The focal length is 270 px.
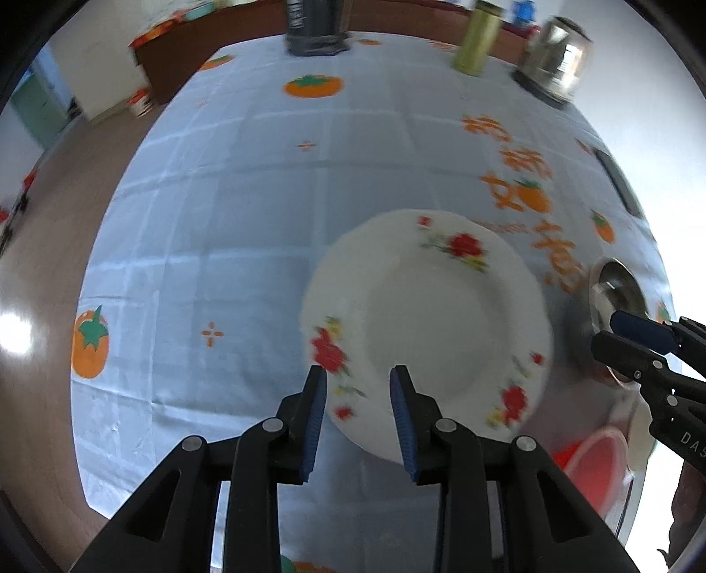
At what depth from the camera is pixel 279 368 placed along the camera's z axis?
195mm

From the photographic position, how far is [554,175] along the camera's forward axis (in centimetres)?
28.0

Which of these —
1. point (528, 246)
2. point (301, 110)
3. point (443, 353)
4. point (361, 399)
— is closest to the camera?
point (361, 399)

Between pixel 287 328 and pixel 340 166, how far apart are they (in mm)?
172

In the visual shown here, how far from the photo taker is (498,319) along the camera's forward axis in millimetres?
191

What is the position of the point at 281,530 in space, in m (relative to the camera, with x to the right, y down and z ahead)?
(-0.060, 0.184, 0.155)

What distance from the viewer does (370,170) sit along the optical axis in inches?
10.00

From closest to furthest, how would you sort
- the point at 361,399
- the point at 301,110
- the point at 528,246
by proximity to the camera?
the point at 361,399 → the point at 528,246 → the point at 301,110

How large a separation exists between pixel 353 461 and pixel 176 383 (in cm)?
15.8

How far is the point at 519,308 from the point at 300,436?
18.2 cm

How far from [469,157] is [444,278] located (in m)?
0.184

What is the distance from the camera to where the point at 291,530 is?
0.156 metres

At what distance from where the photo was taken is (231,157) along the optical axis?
0.842 feet

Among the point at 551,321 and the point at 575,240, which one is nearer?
the point at 551,321

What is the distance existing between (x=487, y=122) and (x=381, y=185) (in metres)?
0.234

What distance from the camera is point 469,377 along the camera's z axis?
19.2 cm

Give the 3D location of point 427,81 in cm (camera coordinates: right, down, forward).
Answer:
(12.0, -37.2, 32.9)

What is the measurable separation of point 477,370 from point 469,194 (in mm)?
180

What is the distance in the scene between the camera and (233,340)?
199 millimetres

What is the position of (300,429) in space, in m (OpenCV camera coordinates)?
(-0.018, 0.040, 0.078)

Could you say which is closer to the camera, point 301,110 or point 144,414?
point 144,414

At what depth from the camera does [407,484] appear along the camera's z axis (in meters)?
0.172

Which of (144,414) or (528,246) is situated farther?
(528,246)
